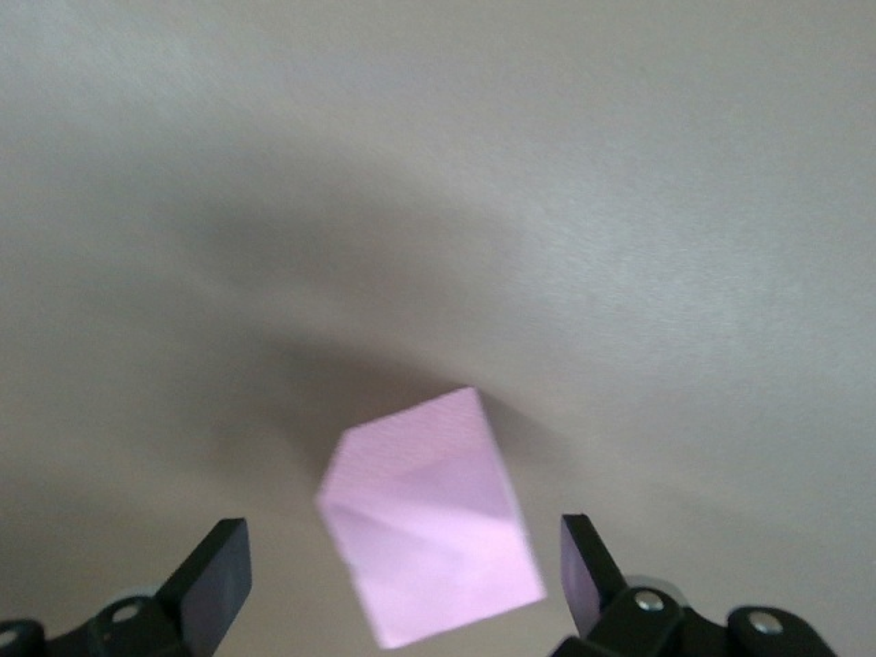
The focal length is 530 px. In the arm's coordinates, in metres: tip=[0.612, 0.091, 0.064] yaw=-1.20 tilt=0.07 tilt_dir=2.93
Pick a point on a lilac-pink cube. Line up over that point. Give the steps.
Lilac-pink cube: at (415, 500)
Where the gripper would land: (408, 510)
Gap right in the image: about 0.002 m
Gap up in the image: about 0.005 m
Image right, in the arm's axes = (cos(yaw), sin(yaw)) = (cos(-1.20), sin(-1.20)) = (0.362, -0.932)
Image up, in the arm's axes = (-sin(yaw), cos(yaw)) = (0.932, 0.362)
Move = gap right * image right + gap up * image up = 0.002 * (0.362, -0.932) + 0.005 * (0.932, 0.362) = (0.005, 0.000) m
Goal = tip + move = (0.612, 0.091) + (0.005, 0.000) = (0.617, 0.091) m
Length of the move = sqrt(0.005^2 + 0.000^2) = 0.005 m
Lined up before the move (within 0.02 m)? 0.005 < 0.02, so yes
